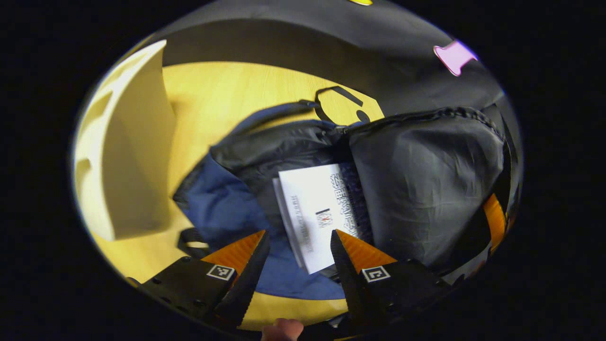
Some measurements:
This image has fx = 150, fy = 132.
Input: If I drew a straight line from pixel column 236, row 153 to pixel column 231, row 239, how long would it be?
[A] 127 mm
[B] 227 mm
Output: A
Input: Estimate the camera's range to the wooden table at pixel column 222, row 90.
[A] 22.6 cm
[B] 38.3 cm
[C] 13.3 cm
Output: A
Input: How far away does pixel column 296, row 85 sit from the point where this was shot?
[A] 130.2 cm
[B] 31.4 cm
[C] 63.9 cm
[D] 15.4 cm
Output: B
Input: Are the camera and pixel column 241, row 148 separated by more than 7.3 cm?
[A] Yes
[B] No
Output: A
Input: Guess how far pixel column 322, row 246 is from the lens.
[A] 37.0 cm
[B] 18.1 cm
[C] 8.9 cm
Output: B
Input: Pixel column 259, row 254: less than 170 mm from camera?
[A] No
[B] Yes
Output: B
